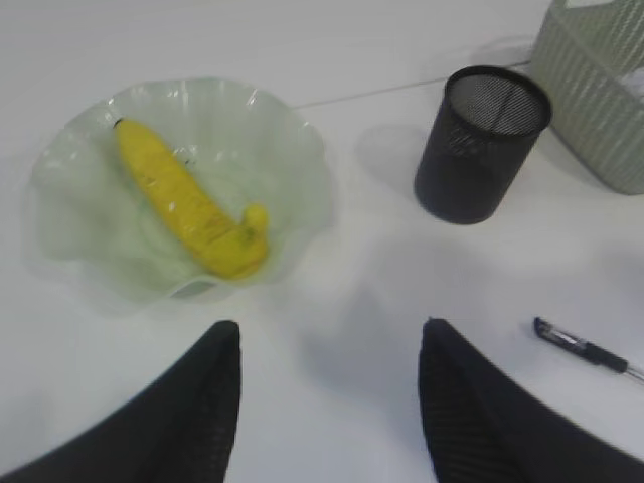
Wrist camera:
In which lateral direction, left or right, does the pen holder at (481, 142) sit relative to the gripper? With respect to the fingers, the pen holder is located on the right.
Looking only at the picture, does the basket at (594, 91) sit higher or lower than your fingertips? In the picture, the basket at (594, 91) appears higher than the fingertips.
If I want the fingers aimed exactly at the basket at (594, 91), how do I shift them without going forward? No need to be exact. In the plane perpendicular to the gripper's axis, the tool must move to align with the basket by 24 cm right and 2 cm up.
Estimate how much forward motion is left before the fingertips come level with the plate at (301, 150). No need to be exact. Looking down the gripper's axis, the fingertips are behind the plate by 31 cm.
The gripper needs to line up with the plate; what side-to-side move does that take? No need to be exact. Relative to the jaws, the side-to-side position of the plate is 2 cm left.
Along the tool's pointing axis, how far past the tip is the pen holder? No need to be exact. The forward distance from the fingertips along the gripper's axis to the pen holder is 27 cm.
